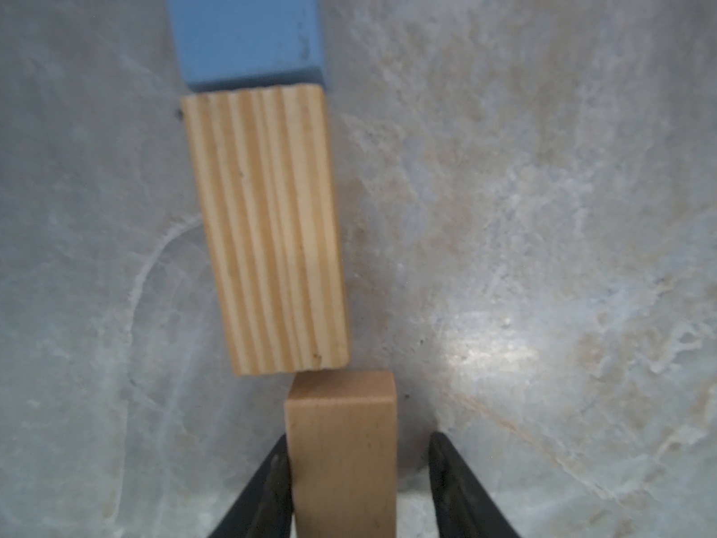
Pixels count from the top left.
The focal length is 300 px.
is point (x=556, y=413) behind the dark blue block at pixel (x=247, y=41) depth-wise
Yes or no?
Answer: Yes
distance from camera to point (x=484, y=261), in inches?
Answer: 3.1in
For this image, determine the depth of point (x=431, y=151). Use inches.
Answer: 2.9in
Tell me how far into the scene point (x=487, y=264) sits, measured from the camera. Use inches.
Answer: 3.1in
